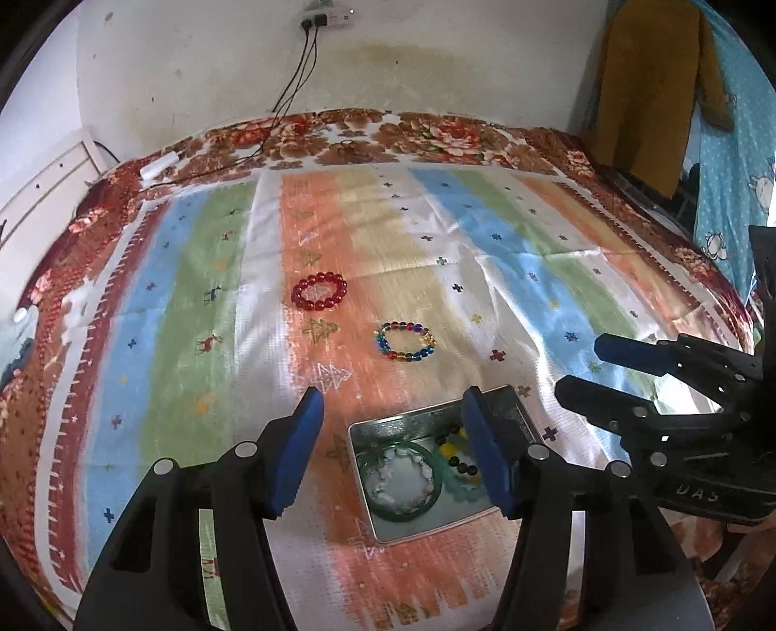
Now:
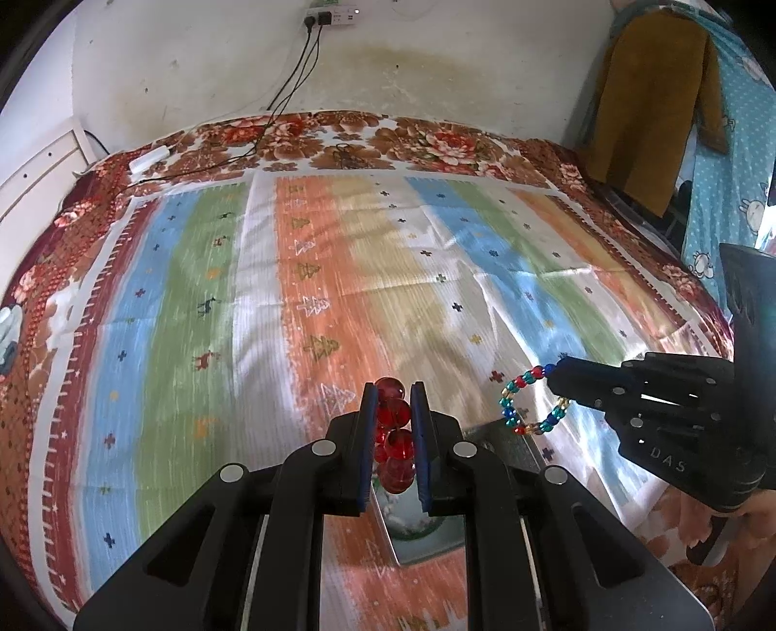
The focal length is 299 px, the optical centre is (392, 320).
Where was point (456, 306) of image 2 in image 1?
[457, 287]
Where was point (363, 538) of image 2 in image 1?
[353, 516]
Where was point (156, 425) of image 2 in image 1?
[160, 405]
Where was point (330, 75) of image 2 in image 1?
[331, 75]
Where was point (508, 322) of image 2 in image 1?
[510, 301]
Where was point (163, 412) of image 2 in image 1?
[167, 393]
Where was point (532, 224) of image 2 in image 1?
[538, 209]
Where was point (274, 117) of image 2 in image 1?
[279, 118]
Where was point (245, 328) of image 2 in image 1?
[248, 313]
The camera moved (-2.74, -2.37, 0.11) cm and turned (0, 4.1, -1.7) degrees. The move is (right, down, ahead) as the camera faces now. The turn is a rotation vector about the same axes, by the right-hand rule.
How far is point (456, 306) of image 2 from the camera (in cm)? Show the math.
In image 1: (457, 287)
Lens distortion: small
Without the rotation = (457, 287) rotated by (0, -4.1, 1.7) degrees = (436, 289)
Shift in x = 436 - 456 = -20 px
Pixels from centre = 436 - 392 = 44 px
Depth = (focal length · move right - pixels from centre · move ahead) / shift = (299 · (-2.74) - 44 · 0.11) / (-20) = (-819.26 - 4.84) / (-20) = -824.1 / (-20) = 41.2 cm
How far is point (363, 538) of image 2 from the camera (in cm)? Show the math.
In image 1: (353, 516)
Lens distortion: too large to triangulate
Depth ≈ 20.3 cm
